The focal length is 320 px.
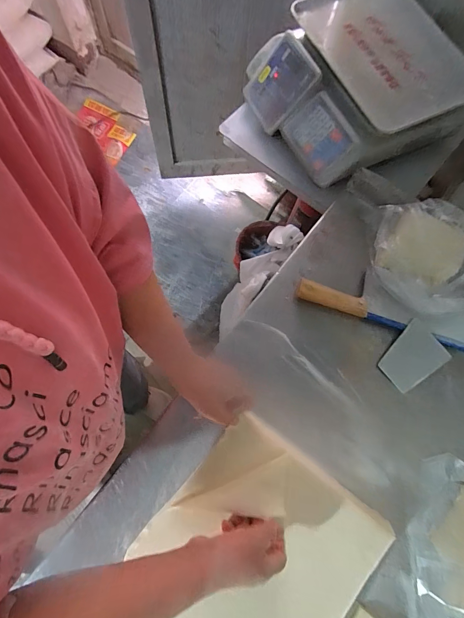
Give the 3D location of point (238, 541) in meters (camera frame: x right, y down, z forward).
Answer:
(0.007, 0.243, 0.316)

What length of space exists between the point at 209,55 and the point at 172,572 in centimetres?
128.7

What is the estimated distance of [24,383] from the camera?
0.641 ft

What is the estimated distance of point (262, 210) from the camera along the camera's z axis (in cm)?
156.6

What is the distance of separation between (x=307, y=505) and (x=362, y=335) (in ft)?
0.895

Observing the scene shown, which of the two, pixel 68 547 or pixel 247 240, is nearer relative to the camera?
pixel 68 547

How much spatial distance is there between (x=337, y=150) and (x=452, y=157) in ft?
1.507

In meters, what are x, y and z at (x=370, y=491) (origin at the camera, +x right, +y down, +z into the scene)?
(0.199, 0.266, 0.452)

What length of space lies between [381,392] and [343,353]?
84 mm

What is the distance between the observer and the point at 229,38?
0.999m

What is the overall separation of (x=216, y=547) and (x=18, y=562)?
17.8 centimetres

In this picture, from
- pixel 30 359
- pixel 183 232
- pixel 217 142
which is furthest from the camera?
pixel 183 232

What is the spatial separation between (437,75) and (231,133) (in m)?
0.383

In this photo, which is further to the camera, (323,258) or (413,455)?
(323,258)

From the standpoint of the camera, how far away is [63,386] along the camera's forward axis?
228mm

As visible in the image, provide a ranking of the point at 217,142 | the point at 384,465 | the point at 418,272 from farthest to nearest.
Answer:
1. the point at 217,142
2. the point at 418,272
3. the point at 384,465

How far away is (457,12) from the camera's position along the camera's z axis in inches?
27.08

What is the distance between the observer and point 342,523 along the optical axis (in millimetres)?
423

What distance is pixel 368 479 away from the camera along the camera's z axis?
0.456 metres

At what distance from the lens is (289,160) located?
682 millimetres

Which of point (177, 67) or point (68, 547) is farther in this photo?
point (177, 67)

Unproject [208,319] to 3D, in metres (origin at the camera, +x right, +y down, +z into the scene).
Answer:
(-0.107, 0.054, 1.388)

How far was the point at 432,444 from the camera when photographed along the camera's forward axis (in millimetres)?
485
